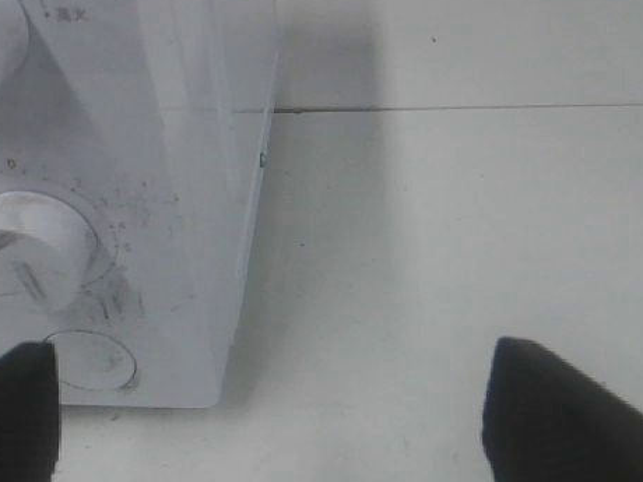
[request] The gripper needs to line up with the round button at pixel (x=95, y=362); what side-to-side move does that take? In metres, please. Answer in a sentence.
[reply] With respect to the gripper tips, the lateral displacement of the round button at pixel (x=95, y=362) is 0.065 metres left.
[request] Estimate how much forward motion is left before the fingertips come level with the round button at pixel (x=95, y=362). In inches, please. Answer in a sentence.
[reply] Projected onto the approach axis, the distance from the fingertips to the round button at pixel (x=95, y=362) comes to 5.1 inches.
